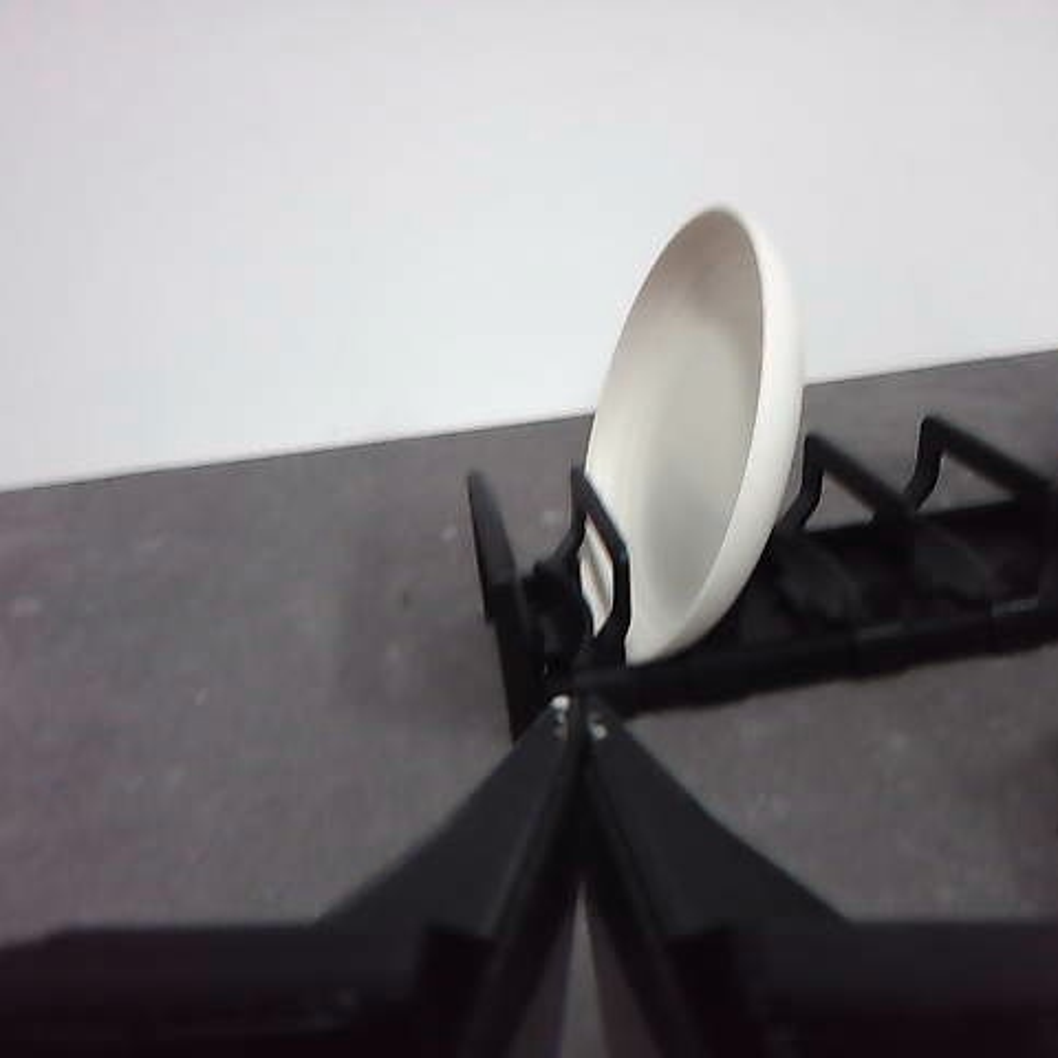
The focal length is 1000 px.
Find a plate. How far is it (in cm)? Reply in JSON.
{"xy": [691, 441], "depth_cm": 44.5}
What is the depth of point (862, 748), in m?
0.389
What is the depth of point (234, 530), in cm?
63.3
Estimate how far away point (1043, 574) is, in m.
0.478
